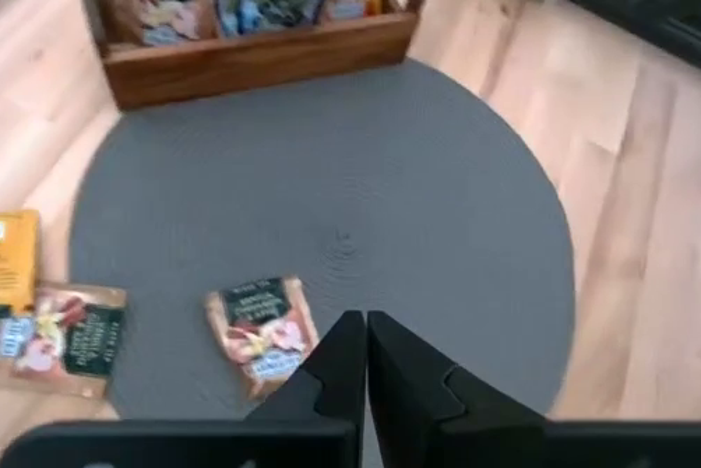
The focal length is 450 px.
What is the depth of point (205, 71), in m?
0.33
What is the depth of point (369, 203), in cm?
34.8
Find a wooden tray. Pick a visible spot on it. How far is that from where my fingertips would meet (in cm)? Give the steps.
Where the fingertips would meet: pixel (366, 334), depth ≈ 11.0 cm
Wooden tray: pixel (214, 67), depth ≈ 32.7 cm
Forward = object depth − fingertip depth = 32.7 − 11.0 = 21.7 cm
Right of the fingertips ≈ -9.0 cm
Down from the fingertips ≈ -15.6 cm
Distance = √(forward² + right² + down²) = √(21.7² + (-9.0)² + (-15.6)²) = 28.2 cm
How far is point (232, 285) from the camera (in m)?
0.31
